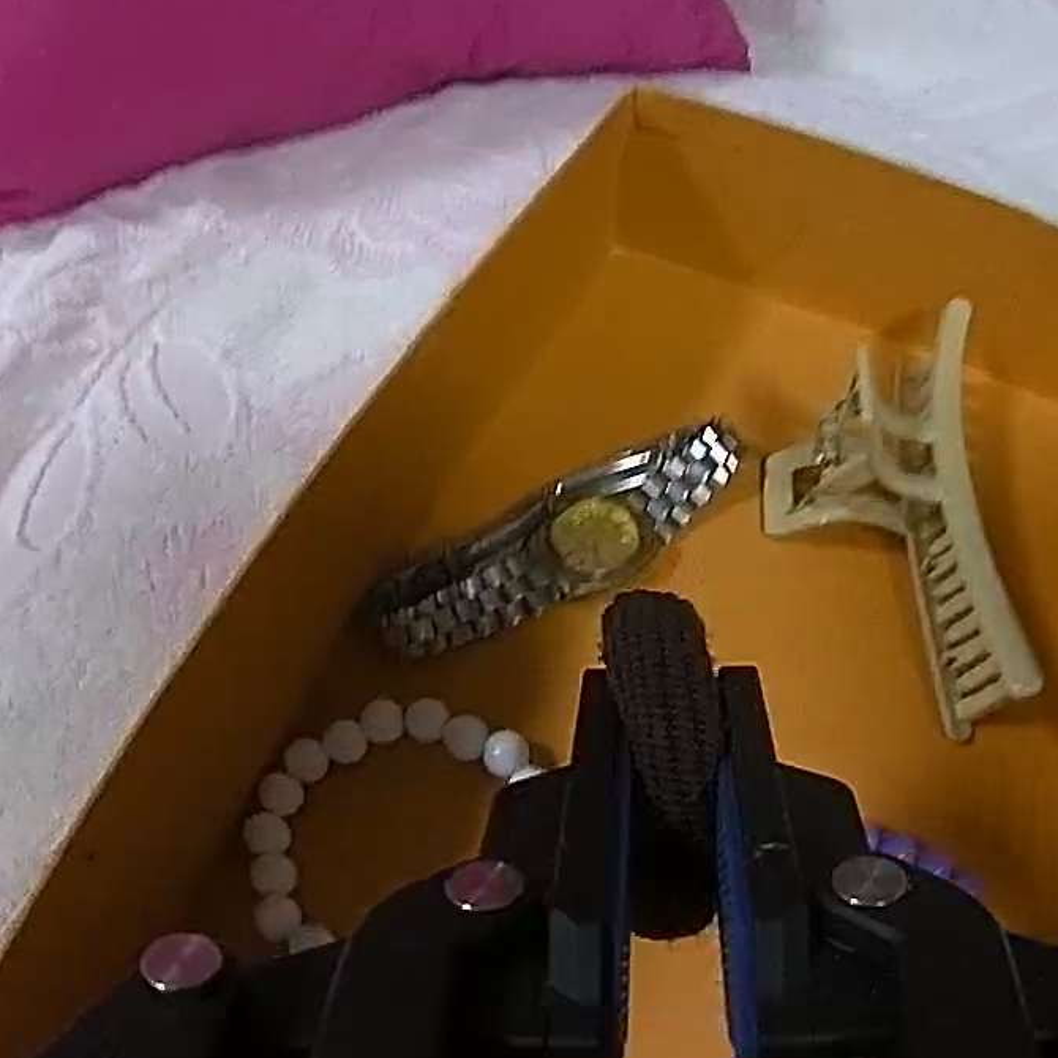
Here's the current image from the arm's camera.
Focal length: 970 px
- distance from camera to the orange box at (703, 258) (inches): 12.2
- the silver wristwatch at (580, 536) grip opening (inches): 1.1
- distance from camera to the silver wristwatch at (580, 536) (inches): 8.9
